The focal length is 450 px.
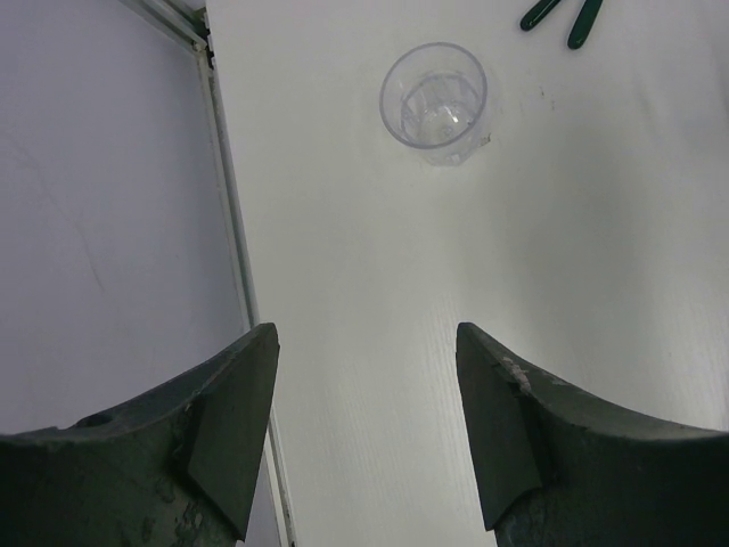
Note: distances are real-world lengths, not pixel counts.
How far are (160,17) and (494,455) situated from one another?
588mm

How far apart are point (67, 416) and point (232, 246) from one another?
25.9 centimetres

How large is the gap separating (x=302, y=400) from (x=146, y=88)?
369 mm

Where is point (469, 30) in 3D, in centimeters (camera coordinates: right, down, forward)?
(9.4, -23.0, 41.9)

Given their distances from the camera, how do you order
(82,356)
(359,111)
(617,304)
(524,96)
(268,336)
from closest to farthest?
(268,336) → (82,356) → (617,304) → (524,96) → (359,111)

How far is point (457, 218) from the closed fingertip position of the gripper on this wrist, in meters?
0.288

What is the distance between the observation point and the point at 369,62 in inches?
17.69

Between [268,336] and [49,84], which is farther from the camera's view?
[49,84]

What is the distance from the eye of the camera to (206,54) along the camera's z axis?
1.811 feet

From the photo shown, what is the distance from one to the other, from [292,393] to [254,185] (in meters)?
0.228

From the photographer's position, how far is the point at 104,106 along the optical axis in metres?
0.411

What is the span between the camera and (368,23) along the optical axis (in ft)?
1.481

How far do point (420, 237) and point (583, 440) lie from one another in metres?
0.371

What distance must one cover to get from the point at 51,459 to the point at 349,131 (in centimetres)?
44.1

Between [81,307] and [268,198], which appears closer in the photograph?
[81,307]

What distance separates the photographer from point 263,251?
0.479 m

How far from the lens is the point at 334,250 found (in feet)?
1.489

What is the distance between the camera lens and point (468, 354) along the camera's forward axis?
0.420 ft

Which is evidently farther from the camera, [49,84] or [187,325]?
[187,325]

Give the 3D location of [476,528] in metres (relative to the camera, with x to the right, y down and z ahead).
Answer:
(0.094, 0.229, 0.395)

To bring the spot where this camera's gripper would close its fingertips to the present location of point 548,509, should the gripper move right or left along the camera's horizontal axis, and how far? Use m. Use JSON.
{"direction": "right", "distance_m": 0.031}

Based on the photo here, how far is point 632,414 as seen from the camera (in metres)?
0.076

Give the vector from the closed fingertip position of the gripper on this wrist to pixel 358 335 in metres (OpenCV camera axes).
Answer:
(-0.011, 0.043, 0.293)

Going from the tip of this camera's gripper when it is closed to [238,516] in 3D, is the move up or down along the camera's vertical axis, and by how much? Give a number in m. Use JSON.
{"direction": "down", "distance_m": 0.038}

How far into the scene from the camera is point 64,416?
320mm

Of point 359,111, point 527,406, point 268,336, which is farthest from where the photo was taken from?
point 359,111

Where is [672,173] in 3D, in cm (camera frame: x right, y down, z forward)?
(24.9, -8.1, 36.3)
